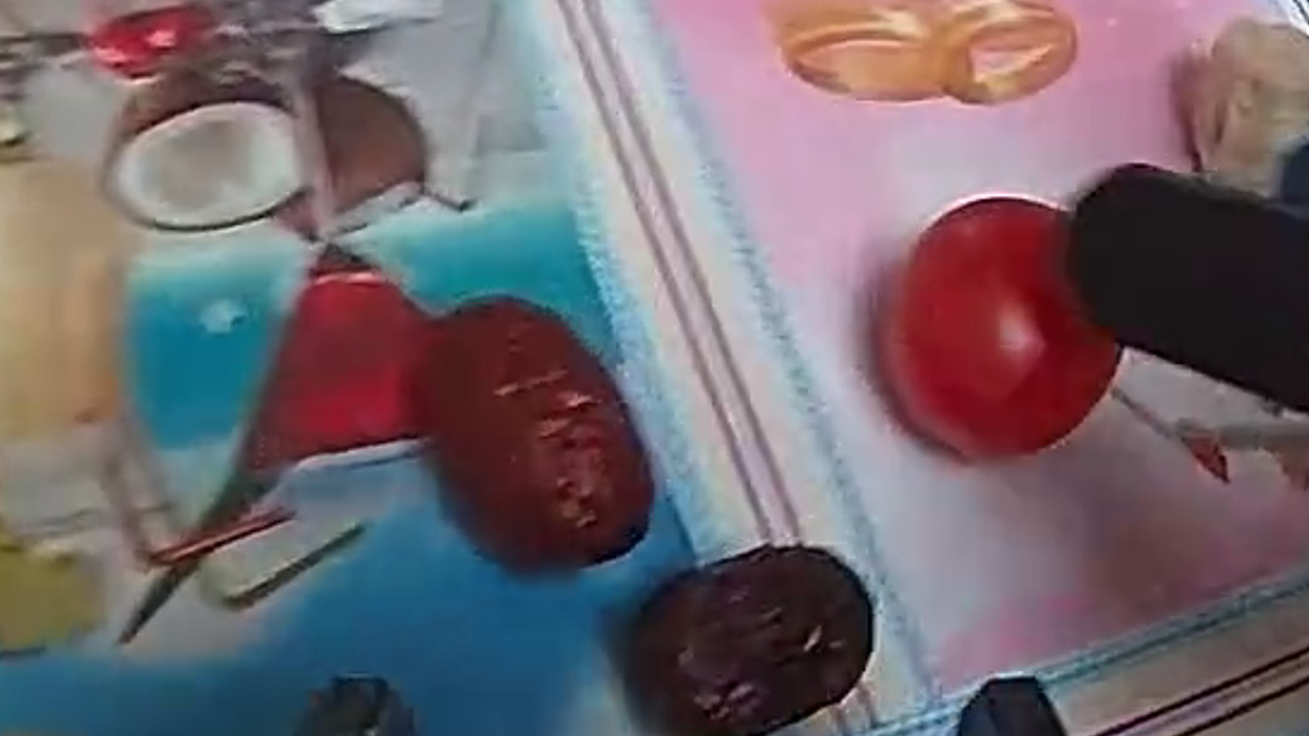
(1) What's the distance to the longer dark red date near (531,432) from the camera position?
A. 15 cm B. 32 cm
Solution: A
(2) What's the distance to the dark wrinkled round date near (744,641) from the camera position?
A. 15 cm B. 30 cm
Solution: A
(3) Can u tell how long the dark wrinkled round date near (744,641) is
A. 1 cm B. 3 cm
Solution: B
(4) how wide would u say the dark wrinkled round date near (744,641) is
No need to be exact.
Solution: 2 cm
